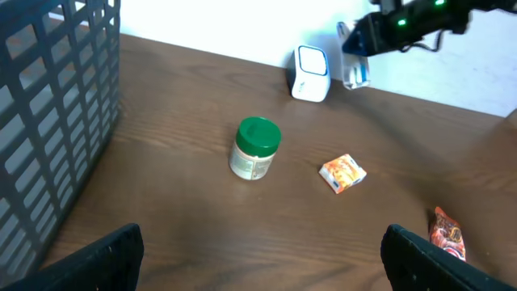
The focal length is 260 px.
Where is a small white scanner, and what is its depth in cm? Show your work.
Location: (308, 72)
Endpoints: (303, 100), (314, 46)
Apparent size = √((314 − 303)² + (100 − 46)²) = 55 px
Actual size ≈ 13.4 cm
Depth = focal length × actual size ÷ apparent size = 260 × 13.4 ÷ 55 = 63.3 cm
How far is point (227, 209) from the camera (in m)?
0.382
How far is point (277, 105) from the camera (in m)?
0.587
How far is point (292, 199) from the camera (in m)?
0.426
